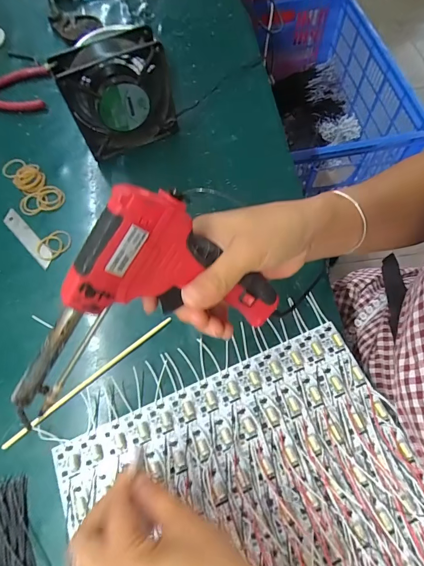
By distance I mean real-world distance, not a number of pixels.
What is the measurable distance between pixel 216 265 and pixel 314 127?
121.3cm

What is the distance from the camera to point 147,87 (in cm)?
41.4

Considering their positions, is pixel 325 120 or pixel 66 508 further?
pixel 325 120

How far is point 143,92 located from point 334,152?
0.572 metres

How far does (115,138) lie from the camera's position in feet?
1.436

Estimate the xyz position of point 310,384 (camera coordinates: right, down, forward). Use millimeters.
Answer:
(92, 95, 326)

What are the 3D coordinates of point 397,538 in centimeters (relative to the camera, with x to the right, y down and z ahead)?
(14.4, 19.8, 26.8)

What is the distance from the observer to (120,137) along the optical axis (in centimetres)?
43.9

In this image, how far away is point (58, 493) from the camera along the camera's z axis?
0.304m

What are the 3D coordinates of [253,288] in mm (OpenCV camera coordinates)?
(31, 4, 263)

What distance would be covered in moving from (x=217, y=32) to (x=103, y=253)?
0.514 m

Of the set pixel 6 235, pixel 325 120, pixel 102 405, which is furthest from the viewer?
pixel 325 120

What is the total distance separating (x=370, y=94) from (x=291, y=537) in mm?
1169

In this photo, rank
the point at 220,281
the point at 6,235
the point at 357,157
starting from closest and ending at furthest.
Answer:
the point at 220,281, the point at 6,235, the point at 357,157

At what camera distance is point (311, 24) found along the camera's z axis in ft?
3.877

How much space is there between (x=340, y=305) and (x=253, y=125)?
0.887ft

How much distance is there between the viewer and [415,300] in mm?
262

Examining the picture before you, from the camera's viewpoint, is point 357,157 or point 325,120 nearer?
point 357,157

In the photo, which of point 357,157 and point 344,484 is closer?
point 344,484

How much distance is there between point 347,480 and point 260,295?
0.574ft

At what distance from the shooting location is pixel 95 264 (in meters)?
0.206

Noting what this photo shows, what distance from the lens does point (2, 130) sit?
0.500 meters

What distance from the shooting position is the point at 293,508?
28.5cm
